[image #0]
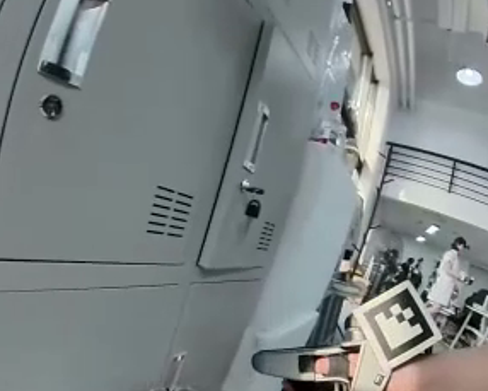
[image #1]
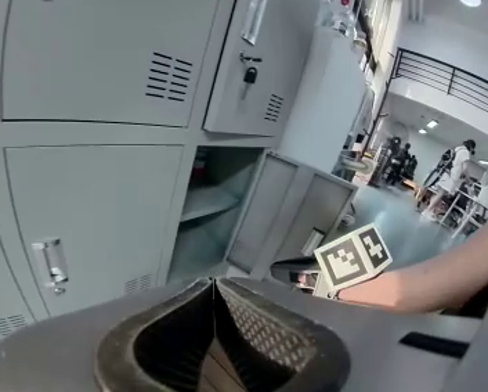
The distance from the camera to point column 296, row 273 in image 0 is sixty-seven centimetres.
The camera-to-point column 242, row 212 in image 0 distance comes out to forty-four centimetres.
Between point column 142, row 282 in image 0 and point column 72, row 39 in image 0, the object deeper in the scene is point column 142, row 282 in image 0.
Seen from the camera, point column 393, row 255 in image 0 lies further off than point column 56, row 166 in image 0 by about four hundred fifty-five centimetres.
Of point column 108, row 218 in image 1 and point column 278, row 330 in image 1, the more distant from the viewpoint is point column 108, row 218 in image 1.
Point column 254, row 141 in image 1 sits fifty centimetres from the camera.
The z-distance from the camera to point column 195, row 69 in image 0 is thirty-two centimetres.
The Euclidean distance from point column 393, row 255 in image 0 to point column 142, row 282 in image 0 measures five hundred forty-one centimetres.
